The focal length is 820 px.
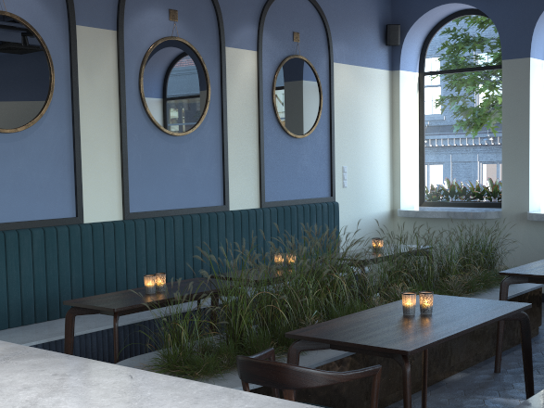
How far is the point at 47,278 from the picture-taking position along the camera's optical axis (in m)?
6.08

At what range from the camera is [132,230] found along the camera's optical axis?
673cm

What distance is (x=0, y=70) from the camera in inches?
230

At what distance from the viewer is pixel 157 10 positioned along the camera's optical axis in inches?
276

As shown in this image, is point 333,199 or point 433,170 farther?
point 433,170

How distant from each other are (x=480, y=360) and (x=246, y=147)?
3006mm

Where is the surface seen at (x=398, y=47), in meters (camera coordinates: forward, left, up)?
(10.03, -1.53, 1.89)

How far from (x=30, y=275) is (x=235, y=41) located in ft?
10.2

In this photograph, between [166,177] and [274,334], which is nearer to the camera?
[274,334]

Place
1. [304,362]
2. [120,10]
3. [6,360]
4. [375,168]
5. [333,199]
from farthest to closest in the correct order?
[375,168]
[333,199]
[120,10]
[304,362]
[6,360]

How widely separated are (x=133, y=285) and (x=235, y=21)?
2737 millimetres

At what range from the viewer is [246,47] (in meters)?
7.94

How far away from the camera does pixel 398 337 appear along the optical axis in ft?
12.8

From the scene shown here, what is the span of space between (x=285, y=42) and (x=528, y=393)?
478 centimetres

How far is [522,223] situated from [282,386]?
21.3 ft

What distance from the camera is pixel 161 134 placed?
23.2 ft

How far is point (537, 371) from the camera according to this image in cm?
613

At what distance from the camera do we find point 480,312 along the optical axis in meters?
4.51

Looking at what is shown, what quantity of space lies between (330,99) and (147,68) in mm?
2705

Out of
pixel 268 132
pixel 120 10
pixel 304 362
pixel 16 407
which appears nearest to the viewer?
pixel 16 407

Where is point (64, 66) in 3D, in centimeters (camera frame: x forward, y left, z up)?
(628, 158, 105)

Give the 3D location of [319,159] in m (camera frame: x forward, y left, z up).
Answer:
(8.93, -0.51, 0.48)

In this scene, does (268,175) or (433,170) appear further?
(433,170)
